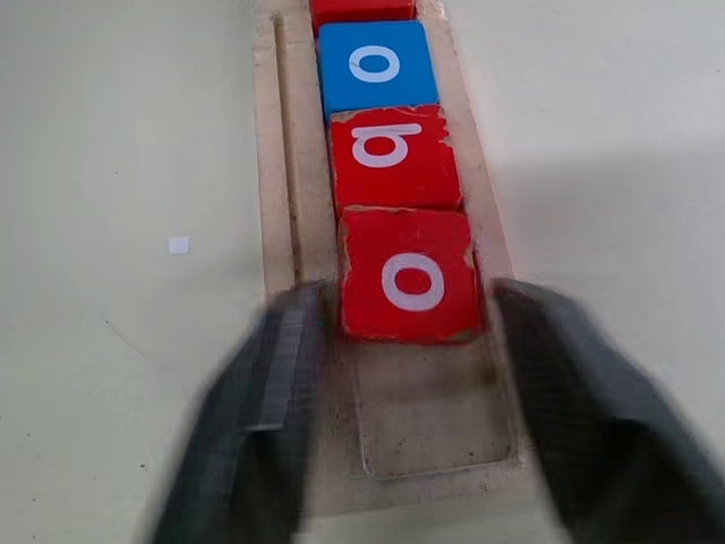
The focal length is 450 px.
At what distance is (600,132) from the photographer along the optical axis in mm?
130

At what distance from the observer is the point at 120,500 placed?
0.09 meters

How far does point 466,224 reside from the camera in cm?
10.2

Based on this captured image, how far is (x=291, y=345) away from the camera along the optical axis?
79 millimetres

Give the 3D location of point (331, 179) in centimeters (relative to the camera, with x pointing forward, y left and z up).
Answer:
(11.6, 0.7, 2.4)

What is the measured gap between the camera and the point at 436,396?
0.10 m

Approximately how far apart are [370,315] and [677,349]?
3.00 inches

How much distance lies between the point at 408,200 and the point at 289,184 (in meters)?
0.03

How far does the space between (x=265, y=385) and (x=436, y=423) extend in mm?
45

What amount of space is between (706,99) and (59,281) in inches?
7.52

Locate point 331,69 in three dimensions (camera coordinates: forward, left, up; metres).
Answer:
(0.122, 0.007, 0.056)

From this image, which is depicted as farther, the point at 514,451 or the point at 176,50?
the point at 176,50

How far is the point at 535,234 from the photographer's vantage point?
0.384ft

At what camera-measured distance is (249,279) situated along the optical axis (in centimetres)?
11.1

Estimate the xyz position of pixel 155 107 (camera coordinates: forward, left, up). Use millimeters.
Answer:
(128, 58, 48)

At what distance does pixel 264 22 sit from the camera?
135mm

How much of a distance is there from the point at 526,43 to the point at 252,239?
10.7 cm

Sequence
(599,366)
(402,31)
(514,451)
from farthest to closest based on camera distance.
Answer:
(402,31), (514,451), (599,366)

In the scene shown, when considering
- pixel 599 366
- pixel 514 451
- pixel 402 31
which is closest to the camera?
pixel 599 366

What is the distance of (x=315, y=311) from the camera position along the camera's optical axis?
9.2 cm

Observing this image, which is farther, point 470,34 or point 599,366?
point 470,34

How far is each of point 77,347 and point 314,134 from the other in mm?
79

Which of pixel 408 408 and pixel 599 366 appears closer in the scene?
pixel 599 366
